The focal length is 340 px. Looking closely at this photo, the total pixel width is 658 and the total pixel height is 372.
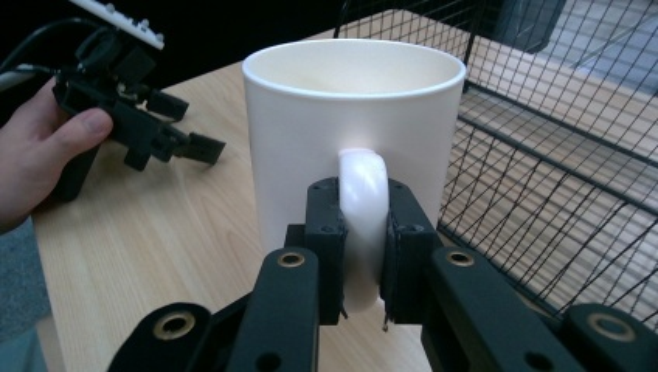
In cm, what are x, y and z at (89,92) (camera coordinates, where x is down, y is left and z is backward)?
(-6.8, 17.5, -24.5)

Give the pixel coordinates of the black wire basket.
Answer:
[559,155]

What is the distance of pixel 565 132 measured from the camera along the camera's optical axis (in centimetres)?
34.6

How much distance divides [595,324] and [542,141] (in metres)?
0.336

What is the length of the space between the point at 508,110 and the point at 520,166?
0.096 metres

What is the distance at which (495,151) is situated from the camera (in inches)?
12.85

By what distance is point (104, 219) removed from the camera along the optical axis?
0.288 meters

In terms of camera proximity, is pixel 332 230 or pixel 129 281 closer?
pixel 332 230

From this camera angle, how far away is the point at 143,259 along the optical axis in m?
0.258

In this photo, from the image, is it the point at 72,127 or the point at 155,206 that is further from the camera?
the point at 155,206

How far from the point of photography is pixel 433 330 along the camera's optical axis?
7.2 cm

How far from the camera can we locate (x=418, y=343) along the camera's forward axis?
207 mm

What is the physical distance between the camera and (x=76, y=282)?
24.6cm

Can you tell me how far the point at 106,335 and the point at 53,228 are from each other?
0.411ft

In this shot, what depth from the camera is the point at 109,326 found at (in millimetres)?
223

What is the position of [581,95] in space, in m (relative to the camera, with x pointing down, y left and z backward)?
(-0.106, -0.296, -0.391)

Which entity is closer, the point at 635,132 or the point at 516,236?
the point at 516,236

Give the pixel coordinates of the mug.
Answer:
(353, 132)

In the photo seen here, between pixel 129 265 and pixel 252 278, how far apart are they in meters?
0.097
